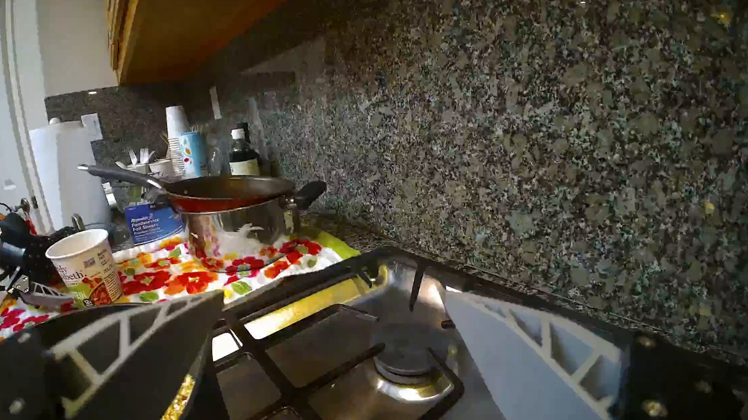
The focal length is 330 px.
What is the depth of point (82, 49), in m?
1.219
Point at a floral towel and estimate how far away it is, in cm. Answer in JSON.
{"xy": [156, 271], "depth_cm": 52.1}
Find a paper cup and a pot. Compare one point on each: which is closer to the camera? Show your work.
Paper cup: pixel (82, 258), depth ≈ 39.3 cm
Pot: pixel (240, 237), depth ≈ 47.2 cm
Depths: 39.3 < 47.2
Closer to the camera: paper cup
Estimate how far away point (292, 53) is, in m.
0.657
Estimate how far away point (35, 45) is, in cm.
110.4
